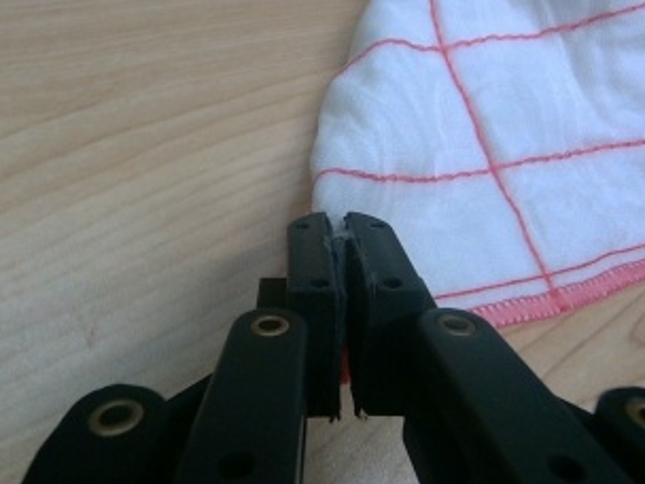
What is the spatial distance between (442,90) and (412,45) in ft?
0.073

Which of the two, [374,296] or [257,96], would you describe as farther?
[257,96]

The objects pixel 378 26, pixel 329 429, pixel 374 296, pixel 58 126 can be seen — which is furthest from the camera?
pixel 378 26

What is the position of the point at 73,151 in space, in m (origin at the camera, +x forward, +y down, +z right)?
(0.127, -0.026, -0.071)

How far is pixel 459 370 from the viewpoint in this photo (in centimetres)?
6.3

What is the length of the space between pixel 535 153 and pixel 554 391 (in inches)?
3.38

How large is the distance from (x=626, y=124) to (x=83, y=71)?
20.1cm

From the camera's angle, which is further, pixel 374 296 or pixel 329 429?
pixel 329 429

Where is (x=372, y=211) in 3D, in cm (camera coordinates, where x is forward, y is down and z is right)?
(13.0, -0.9, 1.4)

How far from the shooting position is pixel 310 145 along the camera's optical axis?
0.146 m

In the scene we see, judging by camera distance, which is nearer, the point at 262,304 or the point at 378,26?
the point at 262,304

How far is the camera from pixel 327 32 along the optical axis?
179 mm

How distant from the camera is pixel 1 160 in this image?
0.120 meters

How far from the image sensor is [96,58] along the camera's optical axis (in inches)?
5.74

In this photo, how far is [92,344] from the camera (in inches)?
4.06

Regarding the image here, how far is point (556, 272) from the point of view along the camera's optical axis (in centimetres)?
14.6

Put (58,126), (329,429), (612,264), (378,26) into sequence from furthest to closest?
(378,26) > (612,264) > (58,126) > (329,429)

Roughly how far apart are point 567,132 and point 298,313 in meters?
0.149

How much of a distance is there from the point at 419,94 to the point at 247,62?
0.062 metres

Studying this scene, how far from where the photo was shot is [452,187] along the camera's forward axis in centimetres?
14.9

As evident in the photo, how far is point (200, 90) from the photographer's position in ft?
0.489

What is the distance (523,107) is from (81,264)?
163 millimetres

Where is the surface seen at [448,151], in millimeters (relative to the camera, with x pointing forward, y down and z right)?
(159, -31, 42)
